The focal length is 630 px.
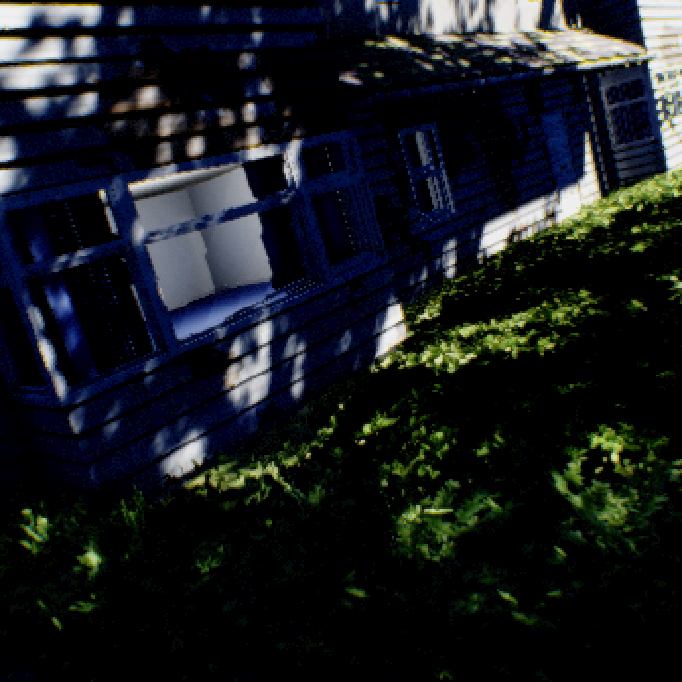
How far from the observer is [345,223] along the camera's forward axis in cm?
735

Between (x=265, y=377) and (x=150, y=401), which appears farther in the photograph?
(x=265, y=377)

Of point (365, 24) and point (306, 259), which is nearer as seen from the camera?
point (306, 259)

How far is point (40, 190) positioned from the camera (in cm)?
465

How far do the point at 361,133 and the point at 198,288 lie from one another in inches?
421

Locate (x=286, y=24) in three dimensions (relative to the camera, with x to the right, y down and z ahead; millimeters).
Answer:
(-583, -3365, 6510)

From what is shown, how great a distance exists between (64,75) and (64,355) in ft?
7.33

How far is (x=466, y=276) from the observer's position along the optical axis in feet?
32.8

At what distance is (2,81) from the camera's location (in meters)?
4.48

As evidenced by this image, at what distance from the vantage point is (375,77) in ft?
25.1

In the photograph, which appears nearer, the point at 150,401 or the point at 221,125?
the point at 150,401

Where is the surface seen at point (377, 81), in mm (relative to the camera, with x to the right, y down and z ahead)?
(432, -3165, 7535)

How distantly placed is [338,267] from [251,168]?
1.58m

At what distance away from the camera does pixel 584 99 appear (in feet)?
48.2

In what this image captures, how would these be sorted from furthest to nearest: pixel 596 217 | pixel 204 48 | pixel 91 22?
pixel 596 217 → pixel 204 48 → pixel 91 22

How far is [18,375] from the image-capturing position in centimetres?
554

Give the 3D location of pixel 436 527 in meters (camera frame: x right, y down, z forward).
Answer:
(0.49, 0.95, 3.32)

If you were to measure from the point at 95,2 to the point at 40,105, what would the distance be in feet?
3.53

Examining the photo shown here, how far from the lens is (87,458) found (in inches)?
192

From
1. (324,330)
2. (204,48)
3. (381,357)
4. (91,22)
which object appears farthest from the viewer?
(381,357)

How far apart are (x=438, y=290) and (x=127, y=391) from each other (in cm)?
592

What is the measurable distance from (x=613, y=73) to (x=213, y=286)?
1212 cm

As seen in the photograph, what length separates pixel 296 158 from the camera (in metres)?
6.53
